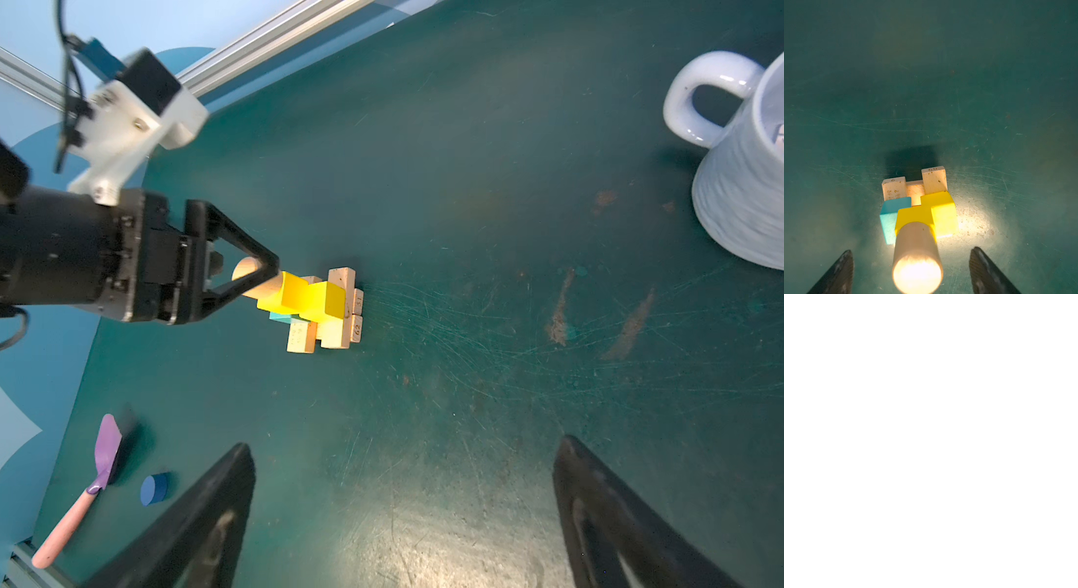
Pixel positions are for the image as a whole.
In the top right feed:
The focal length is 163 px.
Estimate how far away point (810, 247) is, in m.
0.223
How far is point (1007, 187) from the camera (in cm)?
20.1
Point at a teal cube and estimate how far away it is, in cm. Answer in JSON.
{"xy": [889, 222], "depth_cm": 15.1}
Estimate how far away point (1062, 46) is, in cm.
16.9
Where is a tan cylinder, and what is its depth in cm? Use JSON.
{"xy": [916, 254], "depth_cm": 10.4}
